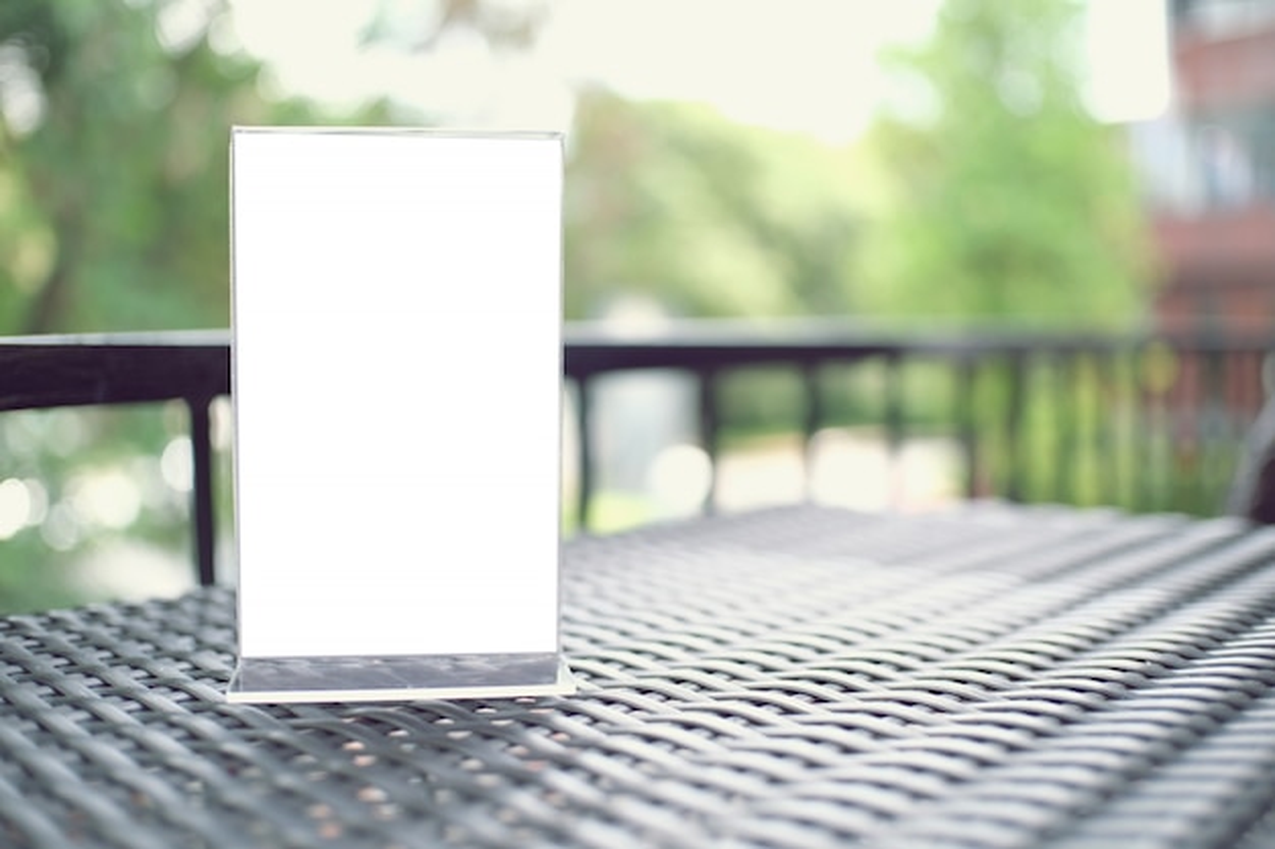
Question: Straight-line distance, pixel column 449, row 163 to the clear plastic stand at column 398, row 414 (cm)? Number only.
Answer: 7.8

Question: Compute the depth of the clear plastic stand in camera coordinates. Report lengths in cm. Number only.
Answer: 65.3

Question: Tell me how far into the scene pixel column 294, row 167 sits, measured from the camera. Report lengths in cm. Number only.
Answer: 65.0

Question: Estimate the distance between the camera and pixel column 349, row 279. Report lengths in cm. Number only.
Answer: 65.3

Question: Please tell me the depth of pixel column 449, row 163 as seen from the camera. Report lengths in cm. Number only.
Answer: 65.1

